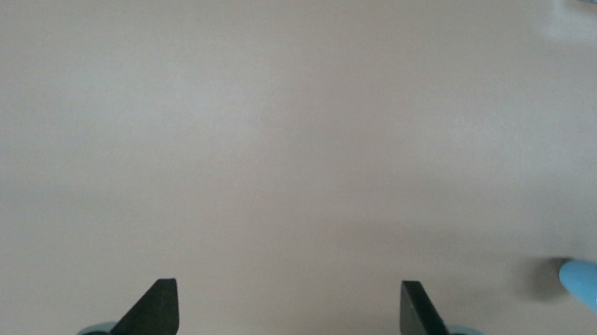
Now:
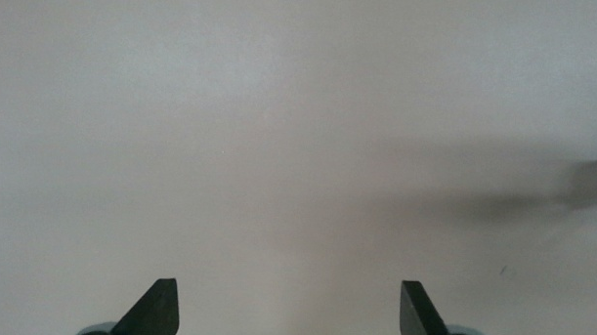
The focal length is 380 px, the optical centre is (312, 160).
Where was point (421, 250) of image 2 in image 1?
[379, 331]
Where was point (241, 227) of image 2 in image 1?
[200, 293]
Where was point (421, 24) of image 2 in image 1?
[395, 113]
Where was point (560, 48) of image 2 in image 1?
[520, 148]
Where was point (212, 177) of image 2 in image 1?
[176, 239]
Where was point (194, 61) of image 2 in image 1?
[173, 123]
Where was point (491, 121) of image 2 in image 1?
[454, 210]
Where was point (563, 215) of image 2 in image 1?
[517, 306]
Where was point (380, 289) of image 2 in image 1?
out of view
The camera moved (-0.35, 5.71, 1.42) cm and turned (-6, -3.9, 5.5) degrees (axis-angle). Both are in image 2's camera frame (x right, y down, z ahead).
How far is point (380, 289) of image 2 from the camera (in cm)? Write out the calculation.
Same point in image 1: out of view, so can't triangulate
Depth ~ 67.5 cm
